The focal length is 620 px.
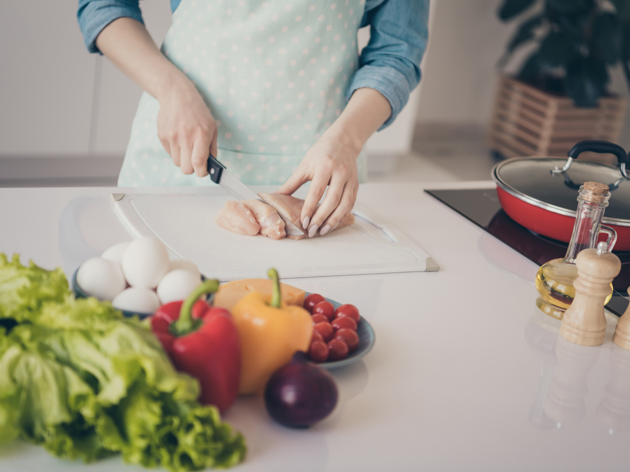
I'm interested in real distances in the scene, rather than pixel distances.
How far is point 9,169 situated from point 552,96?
2737 millimetres

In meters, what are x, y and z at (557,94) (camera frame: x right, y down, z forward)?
(1.36, -0.80, 3.47)

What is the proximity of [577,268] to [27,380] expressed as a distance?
579mm

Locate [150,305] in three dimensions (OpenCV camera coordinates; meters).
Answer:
(-0.15, 0.06, 0.55)

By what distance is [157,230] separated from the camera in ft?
3.03

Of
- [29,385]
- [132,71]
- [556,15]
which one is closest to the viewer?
[29,385]

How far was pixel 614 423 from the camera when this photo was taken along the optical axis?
0.59 metres

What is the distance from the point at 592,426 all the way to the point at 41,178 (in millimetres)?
2632

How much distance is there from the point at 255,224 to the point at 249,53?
39 centimetres

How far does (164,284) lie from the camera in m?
0.57

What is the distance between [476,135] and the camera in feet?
13.5

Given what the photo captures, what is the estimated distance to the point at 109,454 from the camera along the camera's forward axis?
0.47m

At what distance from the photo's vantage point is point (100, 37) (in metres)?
1.16

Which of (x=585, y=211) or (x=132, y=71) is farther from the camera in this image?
(x=132, y=71)

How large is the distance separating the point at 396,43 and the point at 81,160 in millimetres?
1905

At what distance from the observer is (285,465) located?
19.4 inches

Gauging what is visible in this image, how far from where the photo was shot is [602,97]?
11.5 feet

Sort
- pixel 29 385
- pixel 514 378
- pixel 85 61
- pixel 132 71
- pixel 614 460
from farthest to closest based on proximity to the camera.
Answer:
pixel 85 61, pixel 132 71, pixel 514 378, pixel 614 460, pixel 29 385

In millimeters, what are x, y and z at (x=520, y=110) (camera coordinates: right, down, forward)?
(1191, -724, 3570)

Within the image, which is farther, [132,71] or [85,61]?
[85,61]

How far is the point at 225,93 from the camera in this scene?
3.85 ft

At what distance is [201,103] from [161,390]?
28.5 inches

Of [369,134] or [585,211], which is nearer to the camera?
[585,211]
